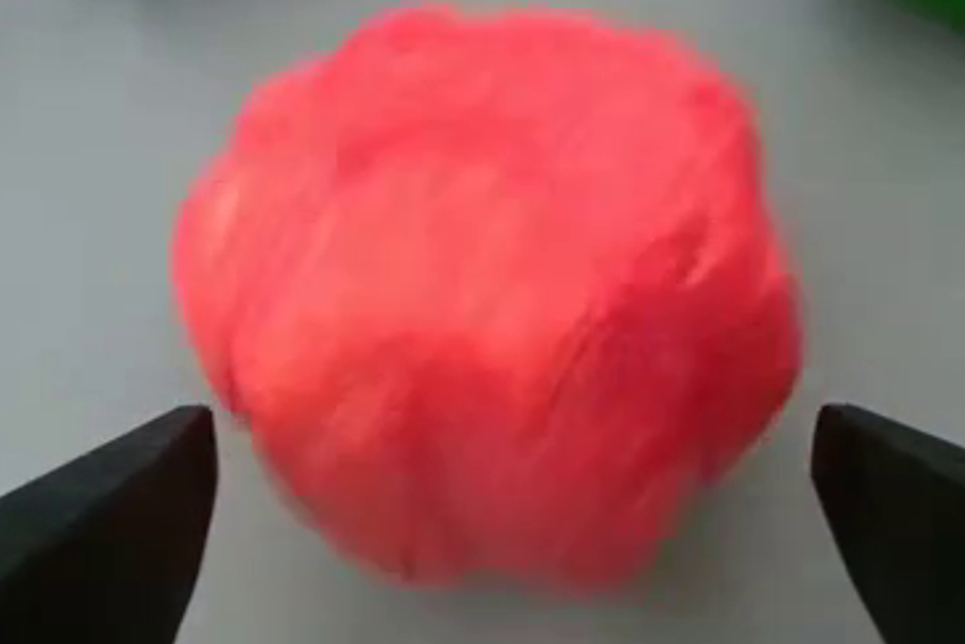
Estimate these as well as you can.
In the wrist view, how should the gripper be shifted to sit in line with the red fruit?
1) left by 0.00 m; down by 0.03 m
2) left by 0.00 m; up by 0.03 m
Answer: 2
